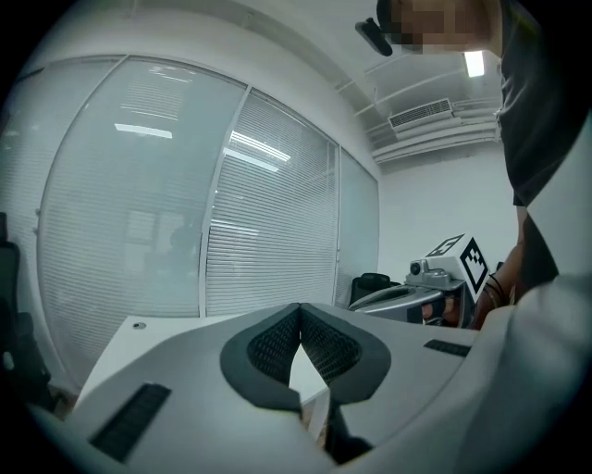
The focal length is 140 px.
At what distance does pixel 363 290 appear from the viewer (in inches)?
50.61

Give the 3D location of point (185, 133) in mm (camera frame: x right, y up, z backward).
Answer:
(-620, 575, -546)

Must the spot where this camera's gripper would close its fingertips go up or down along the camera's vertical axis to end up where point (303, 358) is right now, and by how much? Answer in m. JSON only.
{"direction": "down", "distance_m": 0.402}

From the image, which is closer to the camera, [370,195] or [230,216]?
[230,216]

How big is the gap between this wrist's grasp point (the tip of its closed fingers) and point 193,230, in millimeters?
736

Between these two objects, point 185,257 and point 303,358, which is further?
point 185,257

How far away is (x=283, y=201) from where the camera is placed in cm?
94.9

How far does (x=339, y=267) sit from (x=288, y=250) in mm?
629

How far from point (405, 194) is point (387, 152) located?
0.729 m

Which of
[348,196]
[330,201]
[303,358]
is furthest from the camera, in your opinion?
[348,196]

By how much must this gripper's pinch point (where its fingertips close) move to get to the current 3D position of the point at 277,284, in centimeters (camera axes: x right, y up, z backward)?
(-14.1, -27.0, -79.6)

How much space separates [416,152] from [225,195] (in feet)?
8.351

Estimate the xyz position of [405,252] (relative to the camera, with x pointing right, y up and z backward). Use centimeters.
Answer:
(156.8, -22.4, -171.0)

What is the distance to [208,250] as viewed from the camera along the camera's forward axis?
0.661 metres

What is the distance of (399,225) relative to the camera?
1.828 meters

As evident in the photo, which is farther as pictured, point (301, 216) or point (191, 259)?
point (301, 216)

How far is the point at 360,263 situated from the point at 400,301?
161.6cm

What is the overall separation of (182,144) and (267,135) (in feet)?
1.865

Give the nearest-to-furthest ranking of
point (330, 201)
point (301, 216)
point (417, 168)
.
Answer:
point (301, 216), point (330, 201), point (417, 168)

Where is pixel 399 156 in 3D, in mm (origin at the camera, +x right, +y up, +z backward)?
(1596, 1248, -1714)

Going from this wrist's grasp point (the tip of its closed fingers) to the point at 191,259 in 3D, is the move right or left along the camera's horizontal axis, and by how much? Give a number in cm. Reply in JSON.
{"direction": "left", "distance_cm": 54.0}

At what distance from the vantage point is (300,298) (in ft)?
3.343

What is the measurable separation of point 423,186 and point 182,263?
2872mm

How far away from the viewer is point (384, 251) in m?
1.905

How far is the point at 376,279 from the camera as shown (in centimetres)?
123.0

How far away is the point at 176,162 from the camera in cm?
53.9

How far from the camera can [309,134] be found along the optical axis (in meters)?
1.118
